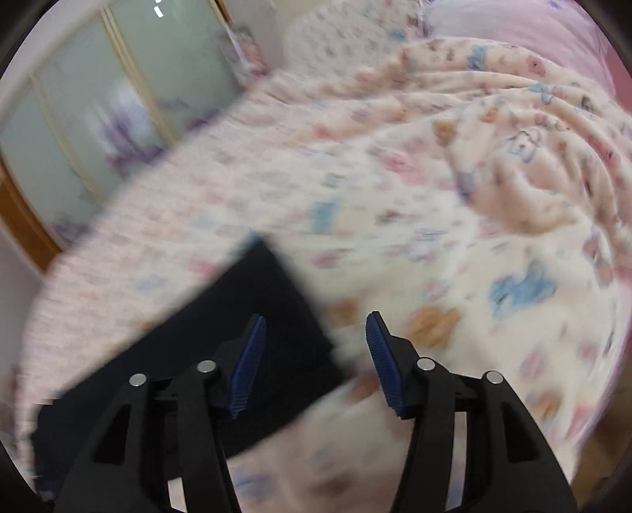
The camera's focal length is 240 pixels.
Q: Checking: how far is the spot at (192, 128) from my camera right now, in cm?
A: 168.8
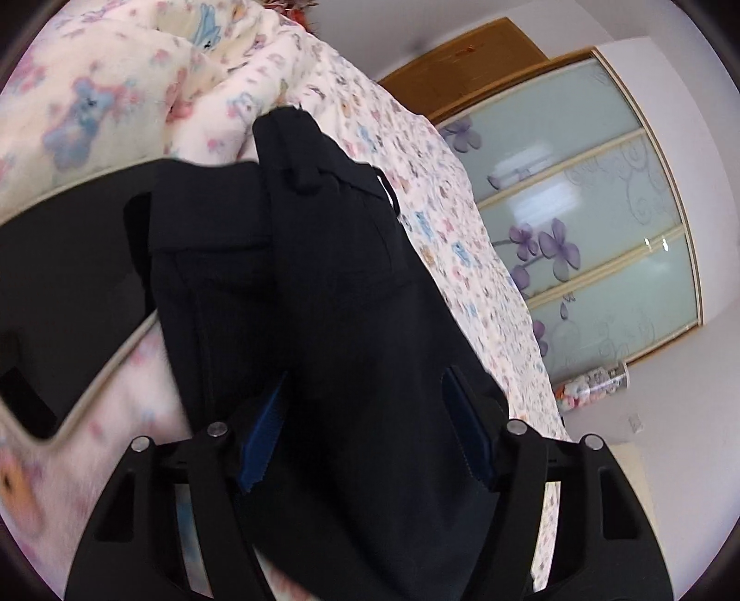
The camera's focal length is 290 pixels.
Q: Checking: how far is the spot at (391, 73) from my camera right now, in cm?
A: 244.0
